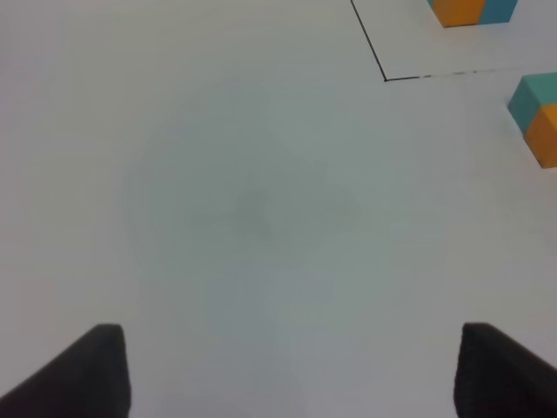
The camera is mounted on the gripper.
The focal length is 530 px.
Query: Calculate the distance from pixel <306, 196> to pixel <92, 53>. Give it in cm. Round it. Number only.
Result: 29
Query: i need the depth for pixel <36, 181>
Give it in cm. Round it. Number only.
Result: 46
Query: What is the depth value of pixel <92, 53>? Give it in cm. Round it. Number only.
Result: 56
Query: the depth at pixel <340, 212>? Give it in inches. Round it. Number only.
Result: 17
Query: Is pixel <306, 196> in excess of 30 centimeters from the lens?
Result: yes
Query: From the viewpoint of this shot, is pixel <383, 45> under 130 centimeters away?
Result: yes
